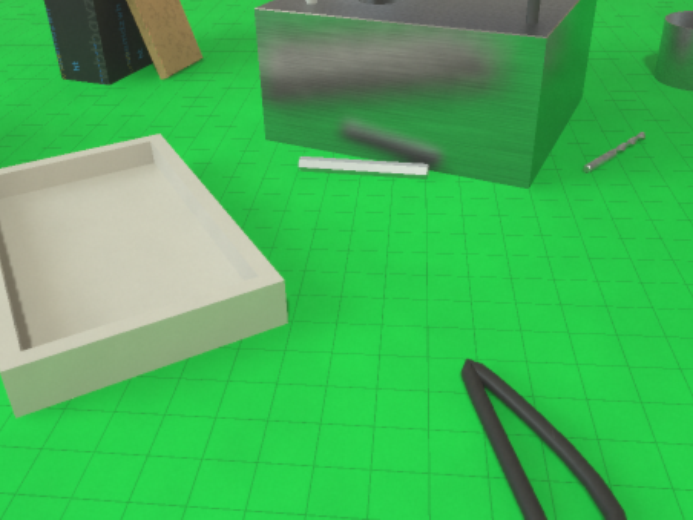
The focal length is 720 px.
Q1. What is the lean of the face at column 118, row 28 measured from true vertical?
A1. approximately 0 degrees

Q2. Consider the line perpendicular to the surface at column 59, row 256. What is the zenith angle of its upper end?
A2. approximately 0 degrees

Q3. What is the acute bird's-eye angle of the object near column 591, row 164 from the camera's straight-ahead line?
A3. approximately 47 degrees

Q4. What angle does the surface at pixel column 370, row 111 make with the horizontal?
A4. approximately 90 degrees

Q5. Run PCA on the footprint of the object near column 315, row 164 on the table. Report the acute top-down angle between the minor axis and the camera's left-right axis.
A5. approximately 78 degrees

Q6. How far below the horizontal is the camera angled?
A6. approximately 33 degrees

